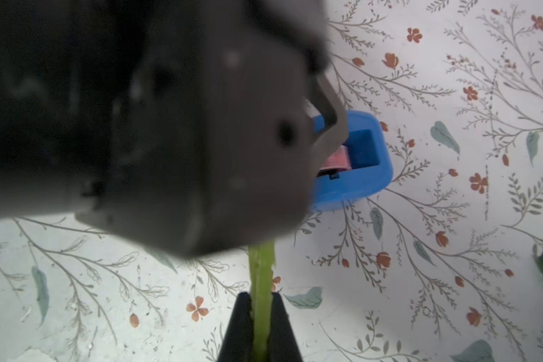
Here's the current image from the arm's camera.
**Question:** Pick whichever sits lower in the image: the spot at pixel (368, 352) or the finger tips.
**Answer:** The spot at pixel (368, 352) is lower in the image.

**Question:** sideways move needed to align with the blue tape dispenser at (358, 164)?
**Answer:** 6.4 cm right or so.

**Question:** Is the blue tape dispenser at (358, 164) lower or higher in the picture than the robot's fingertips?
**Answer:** The blue tape dispenser at (358, 164) is higher in the picture.

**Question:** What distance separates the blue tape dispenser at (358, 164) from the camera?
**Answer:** Estimated at 15.4 cm.

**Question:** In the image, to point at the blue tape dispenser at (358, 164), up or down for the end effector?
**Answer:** Up, as the camera sees it.

